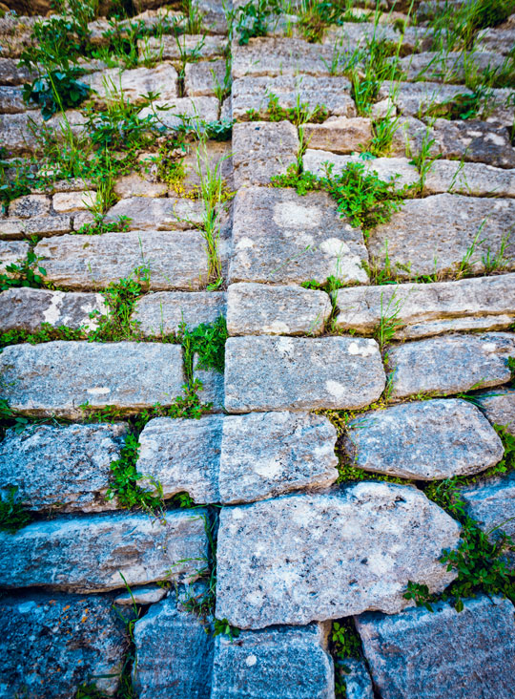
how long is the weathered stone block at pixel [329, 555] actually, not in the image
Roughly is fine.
55 cm.
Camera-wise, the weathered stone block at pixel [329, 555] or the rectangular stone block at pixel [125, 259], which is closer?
The weathered stone block.
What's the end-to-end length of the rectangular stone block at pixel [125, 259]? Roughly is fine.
52 cm.
